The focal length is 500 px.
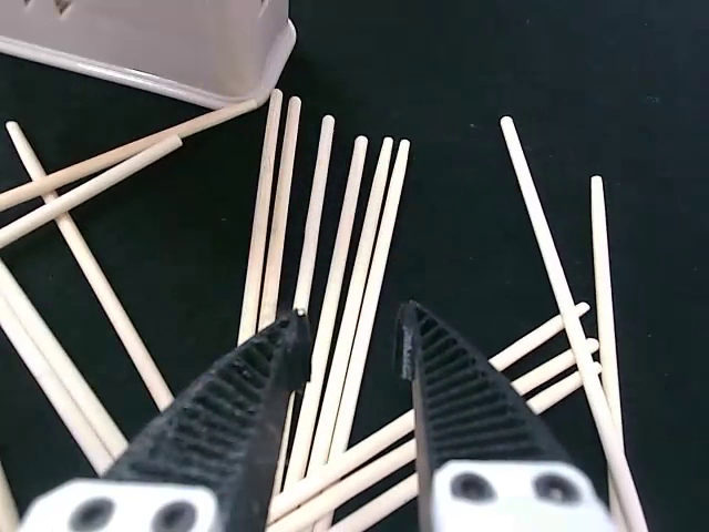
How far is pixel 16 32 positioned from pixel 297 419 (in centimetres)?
21.4

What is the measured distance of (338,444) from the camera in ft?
0.56

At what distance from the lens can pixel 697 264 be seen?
0.22 metres

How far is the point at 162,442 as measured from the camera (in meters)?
0.09

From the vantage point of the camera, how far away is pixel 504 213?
8.84 inches

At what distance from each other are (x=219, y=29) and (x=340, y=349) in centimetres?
13.3

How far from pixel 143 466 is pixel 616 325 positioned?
0.19m

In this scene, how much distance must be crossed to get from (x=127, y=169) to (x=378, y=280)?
11.5 cm

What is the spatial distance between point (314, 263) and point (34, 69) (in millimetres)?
163

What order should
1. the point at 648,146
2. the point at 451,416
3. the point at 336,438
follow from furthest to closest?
the point at 648,146 > the point at 336,438 > the point at 451,416

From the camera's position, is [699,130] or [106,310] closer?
[106,310]

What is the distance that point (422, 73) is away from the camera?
0.26 m

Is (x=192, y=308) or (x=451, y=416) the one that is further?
(x=192, y=308)

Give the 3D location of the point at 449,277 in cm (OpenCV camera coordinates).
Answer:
(4.2, 0.7, 20.8)

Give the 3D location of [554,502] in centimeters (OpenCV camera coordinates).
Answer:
(3.1, 3.7, 7.7)

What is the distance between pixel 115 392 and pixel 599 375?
17.8 centimetres

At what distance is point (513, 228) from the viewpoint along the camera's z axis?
22.1 cm

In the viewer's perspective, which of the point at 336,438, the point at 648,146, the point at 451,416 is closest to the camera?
the point at 451,416

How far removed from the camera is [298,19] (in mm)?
267

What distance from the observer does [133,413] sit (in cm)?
17.2

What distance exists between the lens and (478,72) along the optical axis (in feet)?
0.86

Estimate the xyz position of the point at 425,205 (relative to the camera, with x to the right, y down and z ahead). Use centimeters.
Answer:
(3.4, -2.4, 22.3)

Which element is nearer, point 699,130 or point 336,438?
point 336,438
